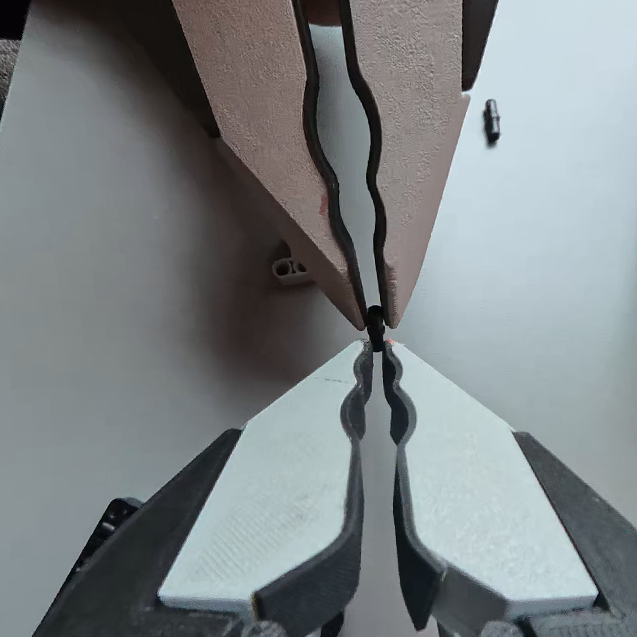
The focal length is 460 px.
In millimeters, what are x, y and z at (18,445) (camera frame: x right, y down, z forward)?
(-105, 48, 175)

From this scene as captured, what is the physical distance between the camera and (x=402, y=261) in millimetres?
127

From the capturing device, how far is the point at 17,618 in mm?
155

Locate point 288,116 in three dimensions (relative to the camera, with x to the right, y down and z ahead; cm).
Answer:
(-0.5, -4.5, 11.7)

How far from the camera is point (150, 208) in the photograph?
0.658 feet

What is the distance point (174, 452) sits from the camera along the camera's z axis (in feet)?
0.551

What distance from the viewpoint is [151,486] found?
165 mm

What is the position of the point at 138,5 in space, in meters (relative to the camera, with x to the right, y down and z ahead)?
(-0.035, -0.063, 0.113)

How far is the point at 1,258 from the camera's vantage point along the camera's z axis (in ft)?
0.654

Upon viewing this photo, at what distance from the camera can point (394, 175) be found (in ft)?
0.389

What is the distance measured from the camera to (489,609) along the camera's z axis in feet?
0.184

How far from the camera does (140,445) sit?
0.170 m
